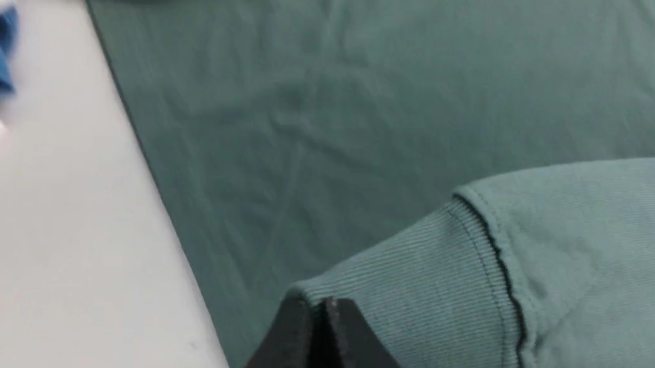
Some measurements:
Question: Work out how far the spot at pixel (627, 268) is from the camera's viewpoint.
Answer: 20 centimeters from the camera.

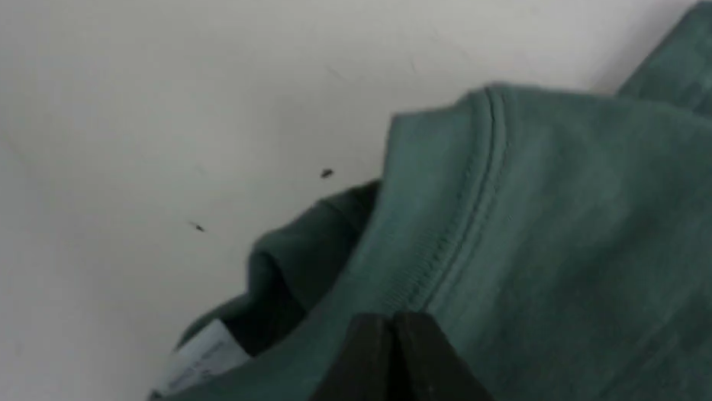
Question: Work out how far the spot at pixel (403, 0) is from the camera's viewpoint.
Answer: 26 centimeters from the camera.

